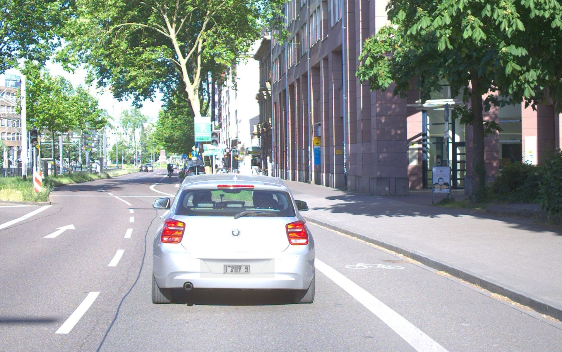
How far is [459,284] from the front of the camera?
522 inches

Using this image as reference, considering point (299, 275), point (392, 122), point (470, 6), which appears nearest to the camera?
point (299, 275)

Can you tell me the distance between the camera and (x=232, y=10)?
211ft

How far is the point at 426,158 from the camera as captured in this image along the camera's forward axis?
48.2 meters

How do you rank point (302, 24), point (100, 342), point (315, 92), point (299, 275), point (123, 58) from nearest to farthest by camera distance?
point (100, 342) → point (299, 275) → point (123, 58) → point (315, 92) → point (302, 24)

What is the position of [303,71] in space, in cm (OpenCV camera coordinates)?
(181, -742, 7403)

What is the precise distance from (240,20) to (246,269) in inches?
2292

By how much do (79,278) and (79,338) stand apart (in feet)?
15.7

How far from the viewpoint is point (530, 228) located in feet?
66.9

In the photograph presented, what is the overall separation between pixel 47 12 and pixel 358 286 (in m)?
32.9

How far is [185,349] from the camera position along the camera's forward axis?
8382 mm

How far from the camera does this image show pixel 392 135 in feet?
134

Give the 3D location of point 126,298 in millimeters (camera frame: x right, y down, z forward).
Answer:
(-1758, 1448, 11588)

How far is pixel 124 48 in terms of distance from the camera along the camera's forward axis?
62.8 m

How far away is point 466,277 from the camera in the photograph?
45.4 ft

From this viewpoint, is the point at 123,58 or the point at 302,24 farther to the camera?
the point at 302,24

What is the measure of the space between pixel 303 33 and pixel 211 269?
6487 cm

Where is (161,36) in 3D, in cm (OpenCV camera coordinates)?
(-838, -956, 7129)

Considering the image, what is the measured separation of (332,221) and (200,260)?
16006 millimetres

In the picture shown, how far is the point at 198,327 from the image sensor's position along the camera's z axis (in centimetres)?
949

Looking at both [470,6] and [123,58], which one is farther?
[123,58]

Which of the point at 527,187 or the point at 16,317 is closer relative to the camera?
the point at 16,317

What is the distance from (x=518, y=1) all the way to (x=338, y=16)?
1434 inches
